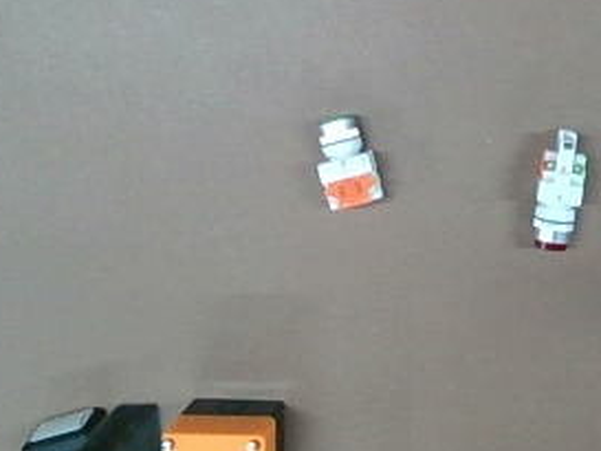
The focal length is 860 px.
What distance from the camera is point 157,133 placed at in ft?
2.111

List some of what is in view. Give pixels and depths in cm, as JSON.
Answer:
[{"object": "button", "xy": [564, 194], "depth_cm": 55.8}]

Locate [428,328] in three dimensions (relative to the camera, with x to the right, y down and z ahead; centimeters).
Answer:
(9.4, 7.6, 63.2)

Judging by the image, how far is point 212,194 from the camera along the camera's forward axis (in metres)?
0.644

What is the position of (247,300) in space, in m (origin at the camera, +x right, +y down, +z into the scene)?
(-0.036, 0.054, 0.654)

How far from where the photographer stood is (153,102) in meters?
0.640

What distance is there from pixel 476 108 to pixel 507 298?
14.0cm

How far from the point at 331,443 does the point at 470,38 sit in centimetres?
31.7

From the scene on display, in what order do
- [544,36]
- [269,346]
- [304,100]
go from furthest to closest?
[269,346] → [304,100] → [544,36]

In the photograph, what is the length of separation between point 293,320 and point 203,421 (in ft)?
0.301

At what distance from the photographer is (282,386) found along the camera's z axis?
662 millimetres

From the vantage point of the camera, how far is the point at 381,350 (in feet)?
2.106

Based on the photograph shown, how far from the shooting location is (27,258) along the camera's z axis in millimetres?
680

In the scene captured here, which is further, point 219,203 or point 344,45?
point 219,203

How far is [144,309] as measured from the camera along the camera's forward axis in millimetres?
671

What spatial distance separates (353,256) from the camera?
633 millimetres

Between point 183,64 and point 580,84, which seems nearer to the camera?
point 580,84

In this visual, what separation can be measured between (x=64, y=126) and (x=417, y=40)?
0.263 m
